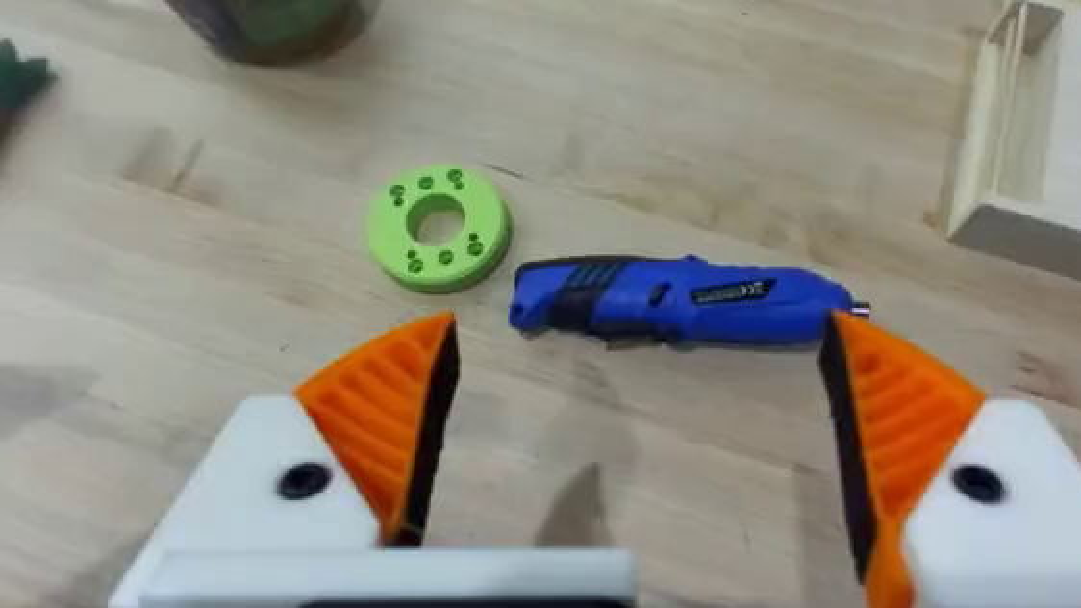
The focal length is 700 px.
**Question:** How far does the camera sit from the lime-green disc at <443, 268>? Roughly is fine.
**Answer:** About 0.44m.

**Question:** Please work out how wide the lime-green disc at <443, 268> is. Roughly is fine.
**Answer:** About 0.09m.

